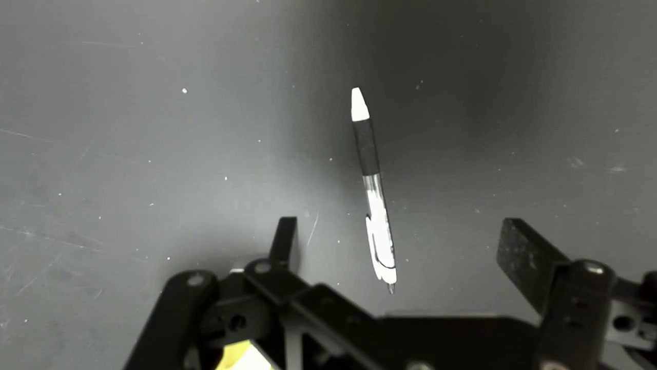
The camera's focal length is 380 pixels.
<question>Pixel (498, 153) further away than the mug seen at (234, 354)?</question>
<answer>Yep.</answer>
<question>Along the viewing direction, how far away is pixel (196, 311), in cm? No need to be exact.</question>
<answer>10 centimetres.</answer>
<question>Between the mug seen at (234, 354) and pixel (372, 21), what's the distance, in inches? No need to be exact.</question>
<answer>8 inches.</answer>
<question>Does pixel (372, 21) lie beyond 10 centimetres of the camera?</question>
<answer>Yep.</answer>
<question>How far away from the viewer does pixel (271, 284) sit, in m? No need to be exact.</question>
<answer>0.11 metres.</answer>
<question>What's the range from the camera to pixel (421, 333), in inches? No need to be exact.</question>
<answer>3 inches.</answer>
